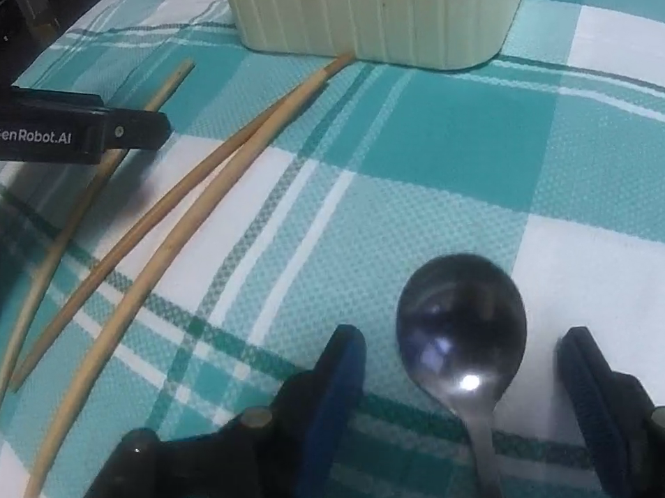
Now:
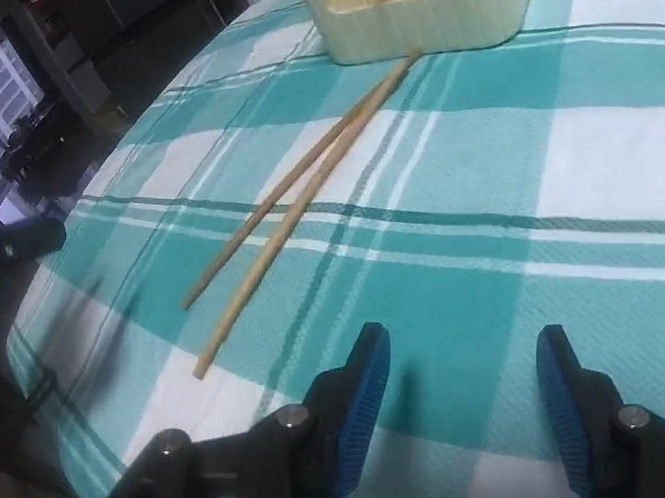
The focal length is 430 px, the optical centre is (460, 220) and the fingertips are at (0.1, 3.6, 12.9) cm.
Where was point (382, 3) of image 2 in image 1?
out of view
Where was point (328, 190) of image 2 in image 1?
[174, 280]
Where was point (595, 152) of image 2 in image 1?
[584, 311]
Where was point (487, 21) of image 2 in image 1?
[455, 32]
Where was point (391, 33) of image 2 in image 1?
[318, 21]
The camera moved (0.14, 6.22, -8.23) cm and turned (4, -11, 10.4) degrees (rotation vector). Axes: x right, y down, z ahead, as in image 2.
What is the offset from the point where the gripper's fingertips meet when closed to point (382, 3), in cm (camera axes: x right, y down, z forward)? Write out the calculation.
In image 1: out of view, so can't triangulate
Depth: about 27.0 cm
Right of the camera: about -5.5 cm
Down from the camera: about -15.2 cm
From the fingertips = (right, down, depth) - fingertips = (-5.5, -15.2, 27.0) - (0.1, 3.6, 12.9) = (-5.6, -18.8, 14.1) cm
Between the fingers? no
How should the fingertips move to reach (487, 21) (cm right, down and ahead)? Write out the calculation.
In image 1: (455, 32)
Lens distortion: too large to triangulate
Depth: about 26.9 cm
Right of the camera: about 1.8 cm
Down from the camera: about -13.5 cm
From the fingertips = (right, down, depth) - fingertips = (1.8, -13.5, 26.9) - (0.1, 3.6, 12.9) = (1.7, -17.1, 14.0) cm
Between the fingers? no
